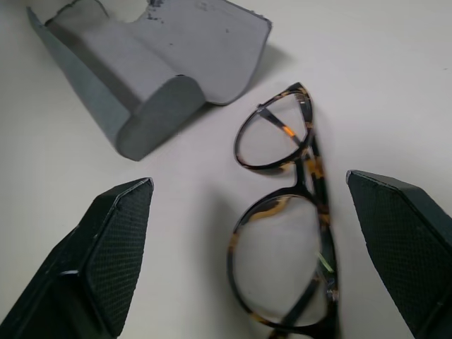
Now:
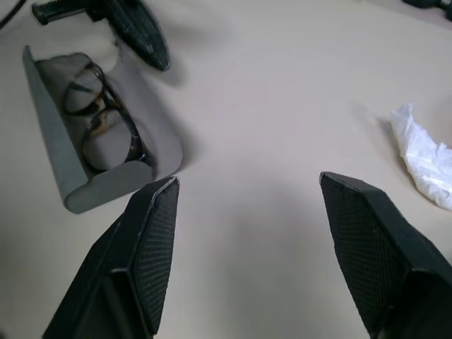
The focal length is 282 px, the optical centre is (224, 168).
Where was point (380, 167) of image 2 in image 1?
out of view
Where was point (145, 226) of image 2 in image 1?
on the gripper
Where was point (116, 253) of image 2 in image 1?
on the gripper
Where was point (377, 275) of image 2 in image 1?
on the gripper
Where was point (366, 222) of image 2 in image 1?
on the gripper
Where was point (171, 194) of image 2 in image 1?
on the gripper
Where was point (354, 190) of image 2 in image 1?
on the gripper
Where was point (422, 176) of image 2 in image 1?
out of view
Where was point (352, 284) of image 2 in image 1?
on the gripper
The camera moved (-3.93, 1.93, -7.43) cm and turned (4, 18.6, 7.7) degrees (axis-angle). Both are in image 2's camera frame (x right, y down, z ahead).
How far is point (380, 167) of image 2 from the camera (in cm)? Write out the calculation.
Same point in image 1: out of view, so can't triangulate
Depth ≈ 23.6 cm
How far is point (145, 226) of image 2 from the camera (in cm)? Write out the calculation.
Same point in image 1: it moves with the camera, so can't triangulate
Depth ≈ 6.7 cm
